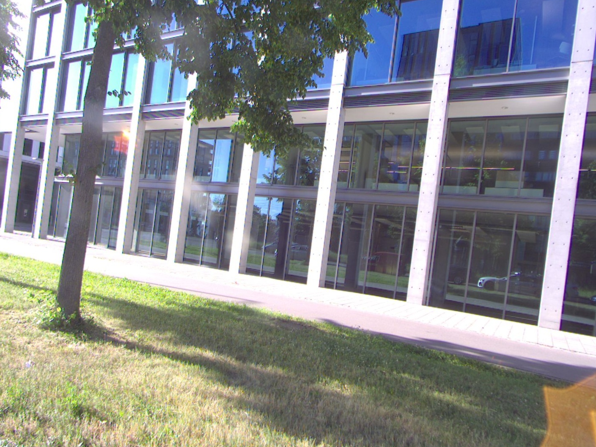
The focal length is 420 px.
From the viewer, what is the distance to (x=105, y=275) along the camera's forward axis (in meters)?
12.2

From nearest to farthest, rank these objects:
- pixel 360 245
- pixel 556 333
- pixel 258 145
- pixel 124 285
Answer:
pixel 258 145, pixel 124 285, pixel 556 333, pixel 360 245

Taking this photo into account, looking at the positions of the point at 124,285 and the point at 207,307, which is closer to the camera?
the point at 207,307

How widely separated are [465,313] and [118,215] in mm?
19886

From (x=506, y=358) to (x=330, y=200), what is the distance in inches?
358

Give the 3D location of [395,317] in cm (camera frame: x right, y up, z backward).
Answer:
(249, -231, -1061)

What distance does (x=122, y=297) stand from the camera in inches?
323

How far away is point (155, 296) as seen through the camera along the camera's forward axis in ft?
30.3

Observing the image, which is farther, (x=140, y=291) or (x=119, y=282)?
(x=119, y=282)

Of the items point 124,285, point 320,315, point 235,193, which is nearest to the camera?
point 320,315

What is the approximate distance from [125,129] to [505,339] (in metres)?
21.7

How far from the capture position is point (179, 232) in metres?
19.2

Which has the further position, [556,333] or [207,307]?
[556,333]

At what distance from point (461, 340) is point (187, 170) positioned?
1442cm

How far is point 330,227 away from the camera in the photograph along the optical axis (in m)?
15.7

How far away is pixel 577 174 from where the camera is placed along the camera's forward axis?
38.8ft

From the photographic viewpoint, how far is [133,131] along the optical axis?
21354 mm

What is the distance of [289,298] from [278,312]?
3208 mm

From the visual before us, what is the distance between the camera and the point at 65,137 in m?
28.2

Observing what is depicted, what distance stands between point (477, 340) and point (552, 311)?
171 inches

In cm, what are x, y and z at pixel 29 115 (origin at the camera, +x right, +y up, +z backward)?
(-1751, 674, -2715)

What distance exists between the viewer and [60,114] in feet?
82.2

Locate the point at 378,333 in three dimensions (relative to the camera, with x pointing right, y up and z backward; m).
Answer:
(1.62, -2.14, -8.35)
